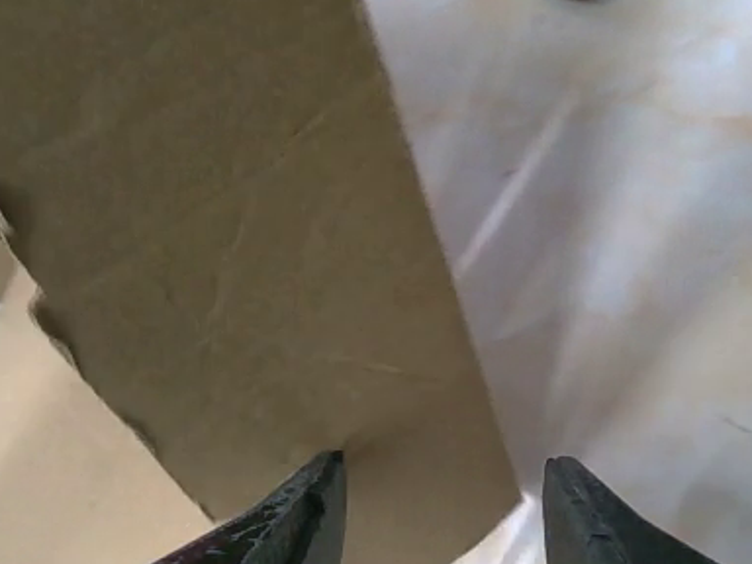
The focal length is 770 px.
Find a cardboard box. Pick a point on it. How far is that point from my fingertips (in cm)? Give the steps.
Where the fingertips would meet: at (436, 480), depth ~ 14.9 cm
Cardboard box: at (145, 85), depth ~ 10.1 cm
Ahead = object depth - fingertip depth = 10.1 - 14.9 = -4.8 cm
Right of the fingertips ~ -3.7 cm
Down from the fingertips ~ -5.9 cm
Distance = sqrt(ahead**2 + right**2 + down**2) = sqrt((-4.8)**2 + (-3.7)**2 + (-5.9)**2) = 8.5 cm
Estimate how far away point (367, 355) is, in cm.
14.7
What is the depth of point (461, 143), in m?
0.244
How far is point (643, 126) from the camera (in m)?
0.209
